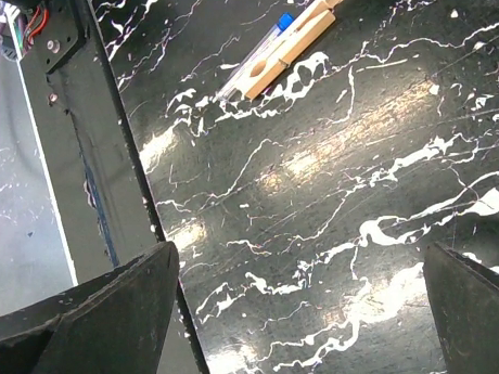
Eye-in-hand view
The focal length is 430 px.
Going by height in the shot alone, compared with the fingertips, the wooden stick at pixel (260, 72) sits higher.
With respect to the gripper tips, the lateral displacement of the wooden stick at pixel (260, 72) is 31 mm left.
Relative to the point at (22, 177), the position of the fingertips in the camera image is lower.
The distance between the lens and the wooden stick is 327 mm.
